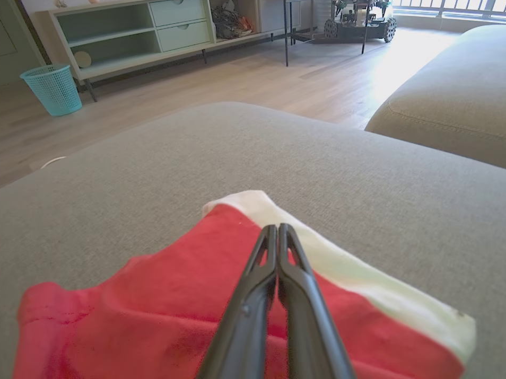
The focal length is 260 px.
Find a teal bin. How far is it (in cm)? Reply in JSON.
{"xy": [52, 88], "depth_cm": 150.1}
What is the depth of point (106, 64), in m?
1.786
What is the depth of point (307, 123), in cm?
37.3
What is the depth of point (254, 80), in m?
1.835
